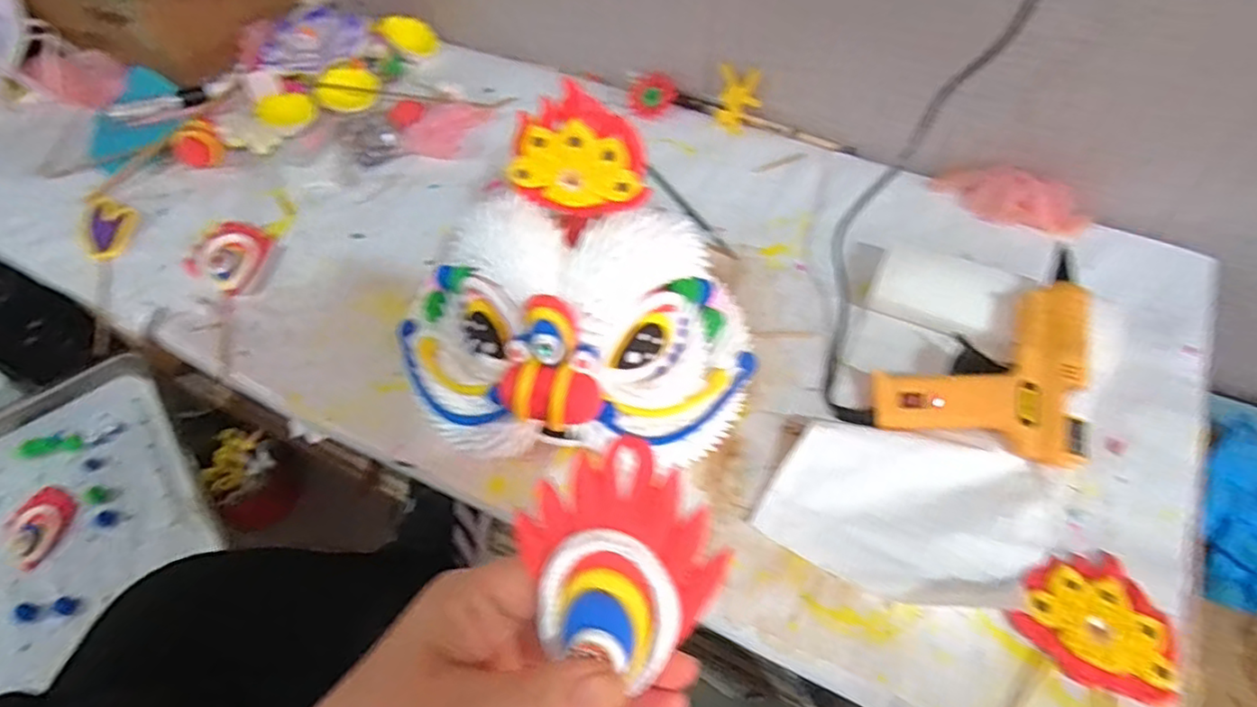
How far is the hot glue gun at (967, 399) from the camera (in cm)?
42.8
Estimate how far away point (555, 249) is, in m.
0.325
